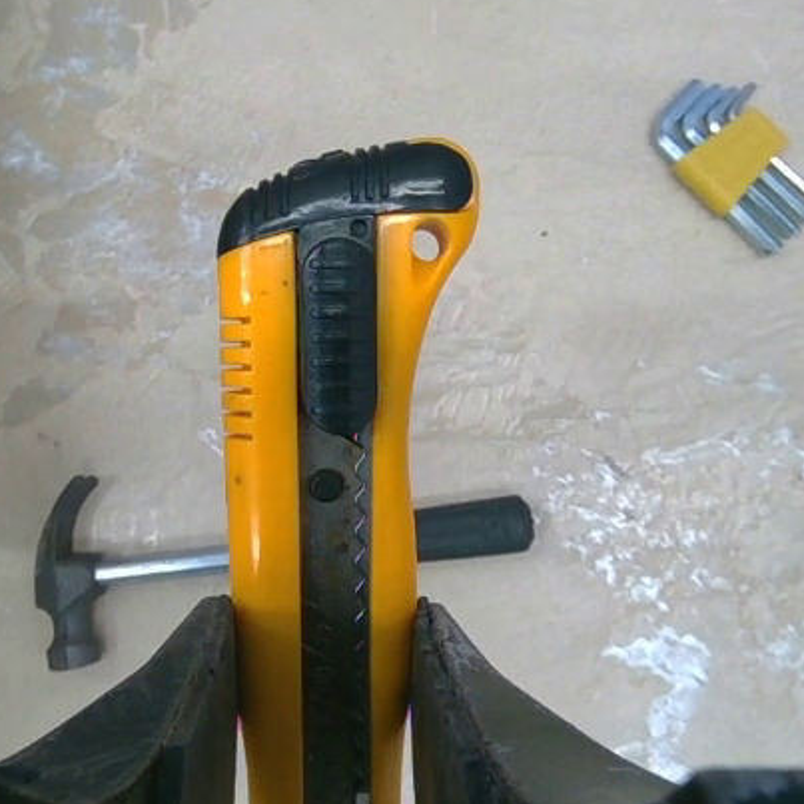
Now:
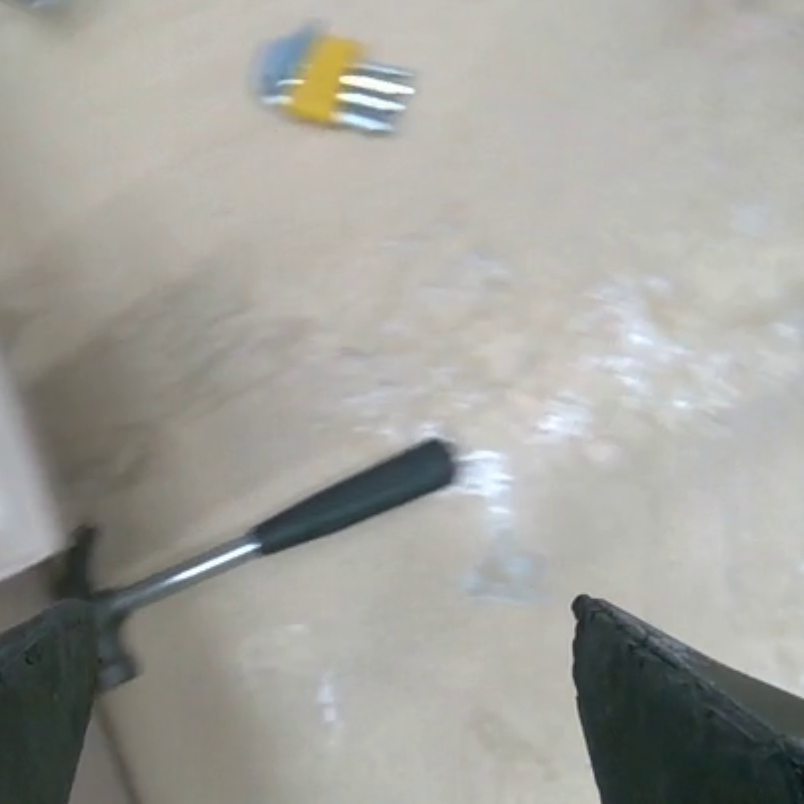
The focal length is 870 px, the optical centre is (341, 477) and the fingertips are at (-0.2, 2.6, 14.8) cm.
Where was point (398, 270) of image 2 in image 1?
[700, 404]
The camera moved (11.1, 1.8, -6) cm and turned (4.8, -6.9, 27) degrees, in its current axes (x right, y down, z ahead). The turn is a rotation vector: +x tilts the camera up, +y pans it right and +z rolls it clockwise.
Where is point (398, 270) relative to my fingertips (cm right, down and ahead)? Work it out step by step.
In image 1: (700, 404)
Lens distortion: small
With the camera's turn undone = (700, 404) rotated by (-4.8, 6.9, -27) degrees = (760, 286)
Parallax in x = 760 - 398 = 362 px
Pixels from centre = 760 - 341 = 419 px
Depth = (focal length × move right - pixels from centre × move ahead) / parallax = (870 × 11.1 - 419 × (-6)) / 362 = (9657 - (-2514)) / 362 = 12171 / 362 = 33.6 cm
Right of the camera = (x - centre x) × depth / focal length = (398 - 341) × 33.6 / 870 = 2.2 cm
Down from the camera = (y - centre y) × depth / focal length = (270 - 477) × 33.6 / 870 = -8.0 cm
Offset = (right, down, depth) - fingertips = (2.2, -8.0, 33.6) - (-0.2, 2.6, 14.8) = (2.4, -10.6, 18.8) cm
Between the fingers? no
